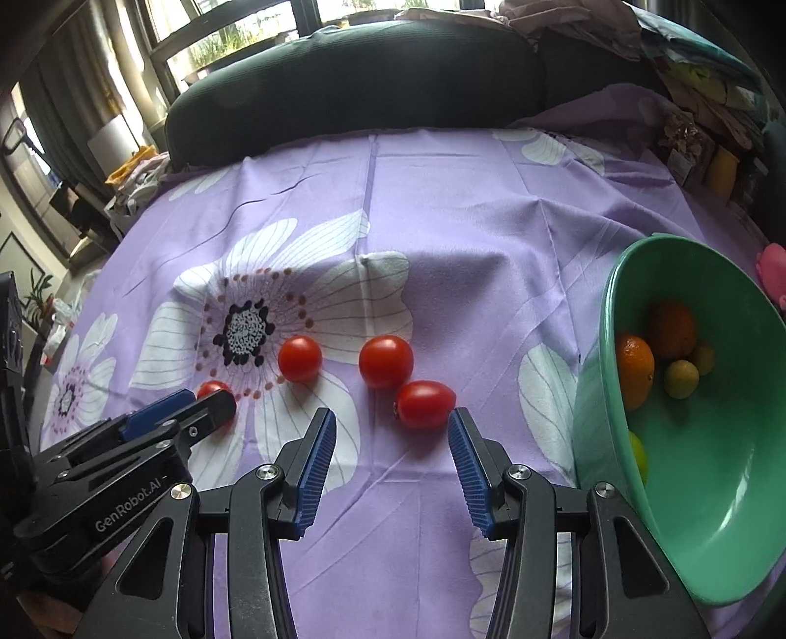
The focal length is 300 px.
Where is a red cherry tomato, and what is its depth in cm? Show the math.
Location: (386, 360)
Endpoints: (358, 363), (413, 360)
Apparent span = √((413 − 358)² + (363 − 360)²) = 55 px
True span ≈ 3.0 cm
Depth = focal length × true span / apparent span = 300 × 3.0 / 55 = 16.4 cm
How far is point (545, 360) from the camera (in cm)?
14.0
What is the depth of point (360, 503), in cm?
14.2
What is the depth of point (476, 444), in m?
0.092
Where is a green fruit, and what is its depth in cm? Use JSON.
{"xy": [637, 442], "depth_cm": 10.7}
